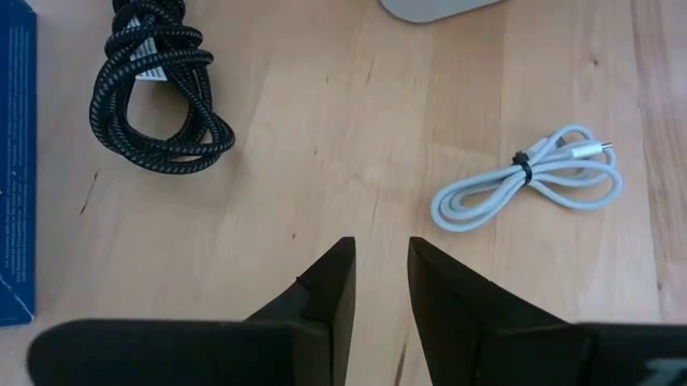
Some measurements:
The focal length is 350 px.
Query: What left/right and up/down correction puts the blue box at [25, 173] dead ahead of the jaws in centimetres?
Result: 15.9 to the left, then 1.1 up
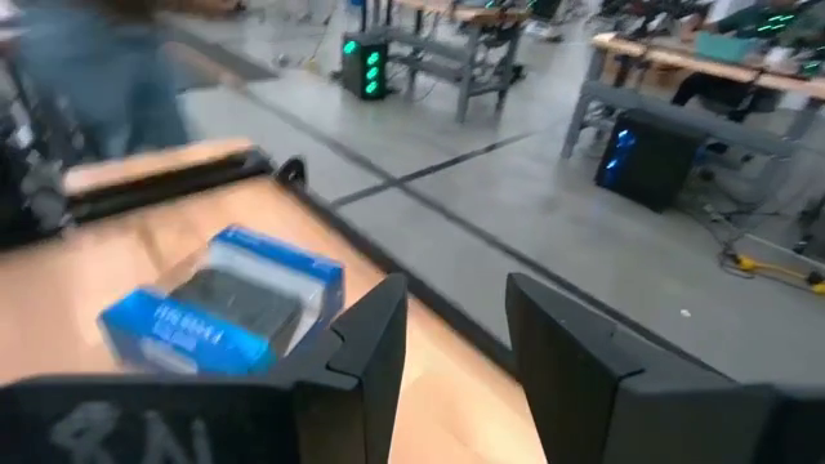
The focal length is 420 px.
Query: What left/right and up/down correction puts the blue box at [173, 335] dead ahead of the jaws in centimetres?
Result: 24.1 to the left, then 18.0 down
